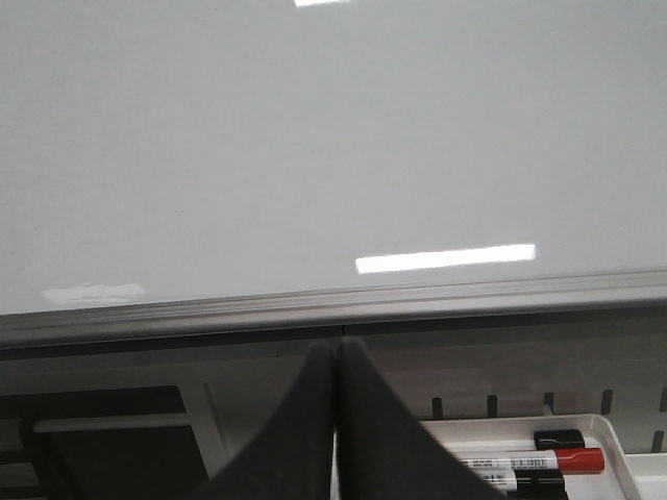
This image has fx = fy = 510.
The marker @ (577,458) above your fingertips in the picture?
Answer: no
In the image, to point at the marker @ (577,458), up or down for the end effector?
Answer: down
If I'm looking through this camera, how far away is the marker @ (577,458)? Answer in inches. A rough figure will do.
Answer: 14 in
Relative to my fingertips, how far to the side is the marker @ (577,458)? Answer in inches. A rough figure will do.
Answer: right by 7 in
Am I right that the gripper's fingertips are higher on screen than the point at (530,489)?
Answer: yes
